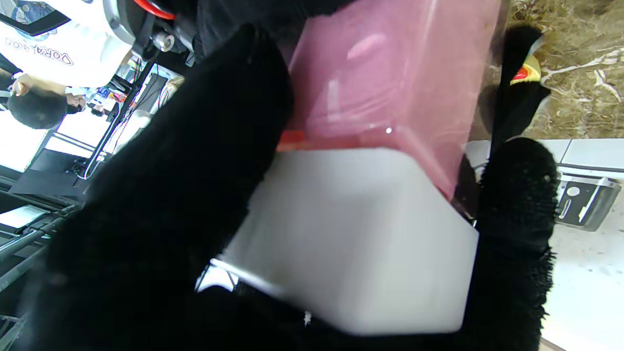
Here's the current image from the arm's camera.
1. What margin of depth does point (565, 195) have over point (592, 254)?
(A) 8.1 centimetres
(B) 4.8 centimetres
(A) 8.1 centimetres
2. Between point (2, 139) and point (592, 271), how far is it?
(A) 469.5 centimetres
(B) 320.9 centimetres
(A) 469.5 centimetres
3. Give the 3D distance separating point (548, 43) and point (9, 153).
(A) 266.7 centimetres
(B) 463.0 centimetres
(B) 463.0 centimetres
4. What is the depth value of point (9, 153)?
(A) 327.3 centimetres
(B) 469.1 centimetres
(A) 327.3 centimetres
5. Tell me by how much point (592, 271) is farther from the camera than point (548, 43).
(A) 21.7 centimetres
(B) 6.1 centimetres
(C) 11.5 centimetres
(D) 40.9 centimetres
(C) 11.5 centimetres
